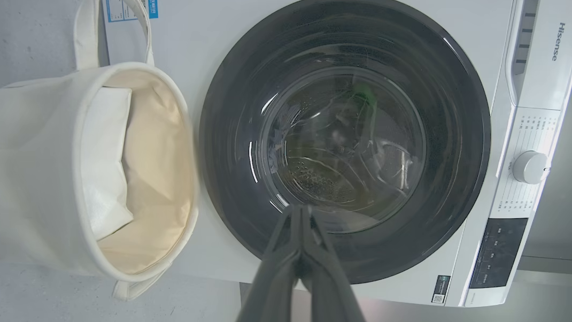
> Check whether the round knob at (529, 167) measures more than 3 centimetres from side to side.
Yes
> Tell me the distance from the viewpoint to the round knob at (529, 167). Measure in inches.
Its depth is about 17.2 inches.
